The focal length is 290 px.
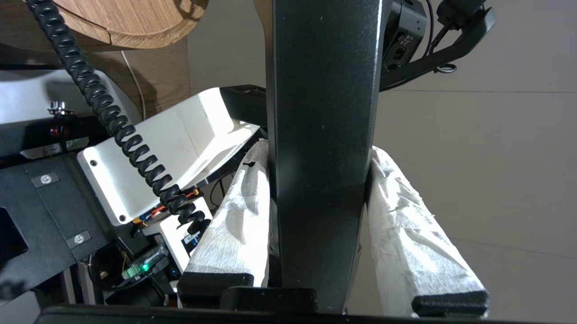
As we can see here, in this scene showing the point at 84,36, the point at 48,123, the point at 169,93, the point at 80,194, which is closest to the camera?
the point at 84,36

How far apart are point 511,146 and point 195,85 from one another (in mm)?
1180

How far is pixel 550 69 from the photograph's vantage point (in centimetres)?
80.8

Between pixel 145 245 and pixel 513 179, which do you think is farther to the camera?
pixel 513 179

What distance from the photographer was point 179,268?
50.0 centimetres

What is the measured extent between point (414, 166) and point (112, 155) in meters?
0.906

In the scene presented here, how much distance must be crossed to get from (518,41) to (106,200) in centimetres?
107.4

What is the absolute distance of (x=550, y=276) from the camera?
0.937 m

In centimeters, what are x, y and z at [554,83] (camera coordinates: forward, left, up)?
(81.1, -73.7, 22.8)

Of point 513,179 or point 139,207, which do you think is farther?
point 513,179

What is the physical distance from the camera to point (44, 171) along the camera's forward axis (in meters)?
0.386

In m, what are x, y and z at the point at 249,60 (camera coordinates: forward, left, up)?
(1.142, 0.157, 0.411)

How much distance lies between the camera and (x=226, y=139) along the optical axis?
39.9cm

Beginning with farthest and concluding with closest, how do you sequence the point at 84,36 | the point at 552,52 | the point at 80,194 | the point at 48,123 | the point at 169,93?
the point at 169,93 > the point at 552,52 > the point at 48,123 > the point at 80,194 > the point at 84,36

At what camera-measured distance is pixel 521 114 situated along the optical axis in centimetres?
85.8

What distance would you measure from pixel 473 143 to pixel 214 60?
3.278ft

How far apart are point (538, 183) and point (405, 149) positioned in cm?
39.2

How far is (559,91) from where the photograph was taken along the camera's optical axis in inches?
31.94

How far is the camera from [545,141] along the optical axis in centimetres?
85.1

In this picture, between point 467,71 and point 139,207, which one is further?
point 467,71

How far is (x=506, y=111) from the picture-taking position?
872mm

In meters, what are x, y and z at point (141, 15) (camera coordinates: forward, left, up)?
(0.365, 0.185, 0.188)

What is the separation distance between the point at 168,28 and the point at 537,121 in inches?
39.21
